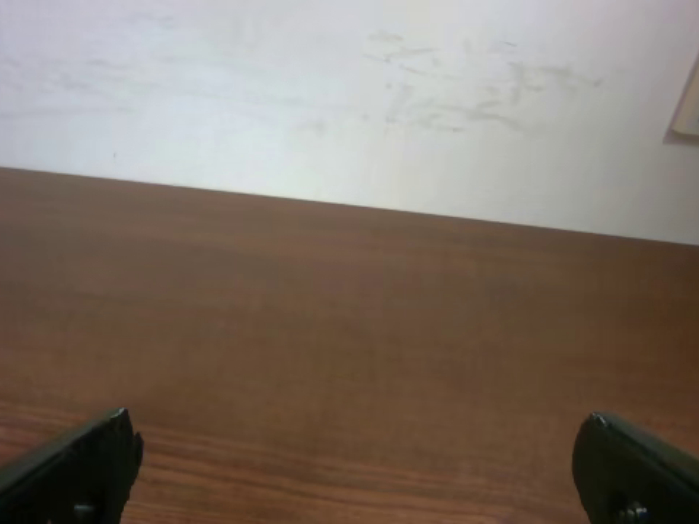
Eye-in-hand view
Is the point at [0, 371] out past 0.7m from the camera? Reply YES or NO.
NO.
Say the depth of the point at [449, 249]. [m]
0.545
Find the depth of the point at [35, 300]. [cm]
40.0
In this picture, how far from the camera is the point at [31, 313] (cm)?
38.4
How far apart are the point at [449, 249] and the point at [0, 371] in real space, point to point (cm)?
42.8
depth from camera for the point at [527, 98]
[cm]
55.1
